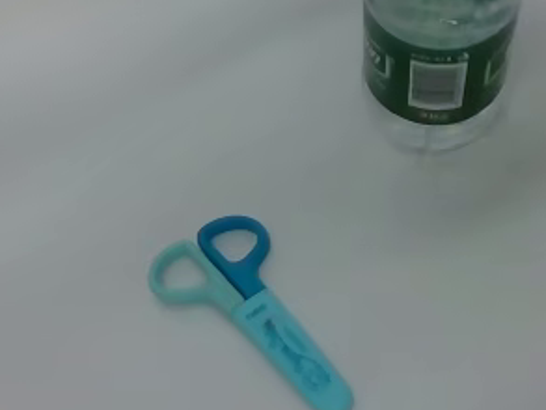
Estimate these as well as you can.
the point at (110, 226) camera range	50.8 cm
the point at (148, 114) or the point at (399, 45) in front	the point at (399, 45)
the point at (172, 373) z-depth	43.0 cm
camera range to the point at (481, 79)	44.4 cm
